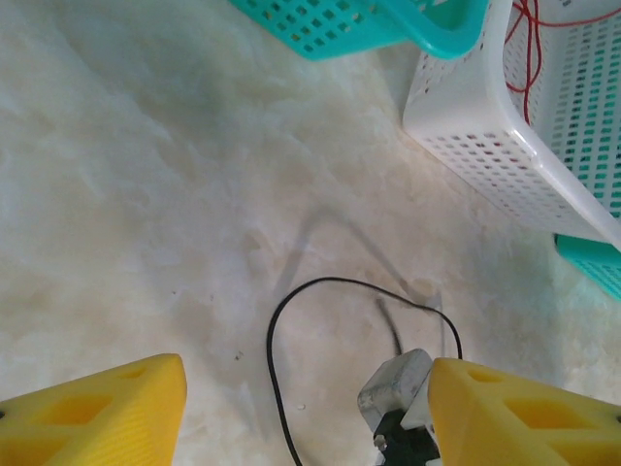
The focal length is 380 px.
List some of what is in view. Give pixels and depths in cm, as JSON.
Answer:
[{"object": "white basket", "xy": [485, 137], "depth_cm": 24.4}]

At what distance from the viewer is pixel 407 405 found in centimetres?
15.0

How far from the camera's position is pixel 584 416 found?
0.064 m

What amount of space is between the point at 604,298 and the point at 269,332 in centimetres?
49.3

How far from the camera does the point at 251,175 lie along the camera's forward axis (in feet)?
0.771

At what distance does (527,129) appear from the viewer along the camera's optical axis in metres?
0.211

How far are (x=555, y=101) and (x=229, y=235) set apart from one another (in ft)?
1.329

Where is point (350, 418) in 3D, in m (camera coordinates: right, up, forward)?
(0.032, -0.127, 0.264)

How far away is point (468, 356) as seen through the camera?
0.337 m

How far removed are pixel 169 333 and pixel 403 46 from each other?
285 millimetres

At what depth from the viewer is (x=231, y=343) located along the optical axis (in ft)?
0.726

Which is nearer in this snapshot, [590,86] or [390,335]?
[390,335]

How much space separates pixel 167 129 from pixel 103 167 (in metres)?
0.040

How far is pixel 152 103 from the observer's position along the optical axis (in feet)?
0.675

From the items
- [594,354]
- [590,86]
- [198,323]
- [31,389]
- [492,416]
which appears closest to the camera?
[492,416]

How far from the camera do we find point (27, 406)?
0.066m

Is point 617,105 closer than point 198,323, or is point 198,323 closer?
point 198,323

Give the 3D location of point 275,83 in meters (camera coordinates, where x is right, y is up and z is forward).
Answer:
(-0.019, 0.100, 0.248)
